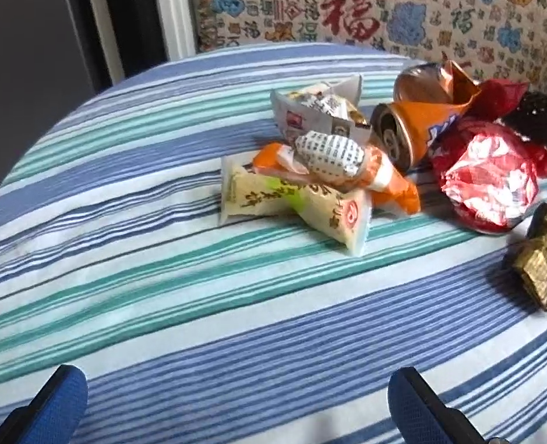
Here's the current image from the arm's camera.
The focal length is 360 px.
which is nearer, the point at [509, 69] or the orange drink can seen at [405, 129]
The orange drink can seen at [405, 129]

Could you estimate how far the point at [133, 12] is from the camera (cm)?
54.6 centimeters

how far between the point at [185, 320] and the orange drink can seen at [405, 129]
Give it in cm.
18.0 centimeters

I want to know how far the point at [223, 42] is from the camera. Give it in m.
0.650 meters

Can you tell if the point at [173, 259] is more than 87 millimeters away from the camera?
Yes

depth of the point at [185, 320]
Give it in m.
0.172 meters

